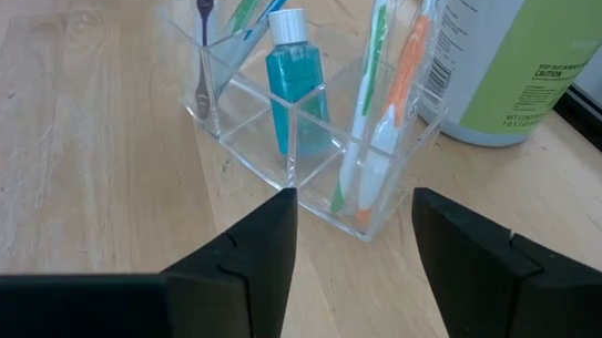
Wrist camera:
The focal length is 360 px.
Prompt: To push the toothbrush at pixel column 390, row 125 toward the small blue bottle at pixel column 294, row 71, should I put my hand on the right or left side of the toothbrush at pixel column 390, row 125, as seen from the camera?
A: right B: left
Response: A

Prompt: Suppose the image is rotated 180 degrees. Which of the small blue bottle at pixel column 294, row 71 or the toothbrush at pixel column 390, row 125 would end up nearer the top edge?
A: the toothbrush B: the small blue bottle
Response: A

Prompt: To pass between the small blue bottle at pixel column 294, row 71 and the toothbrush at pixel column 390, row 125 without going around either, which side of the small blue bottle at pixel column 294, row 71 should the fingers skim past, right or left?
A: right B: left
Response: A

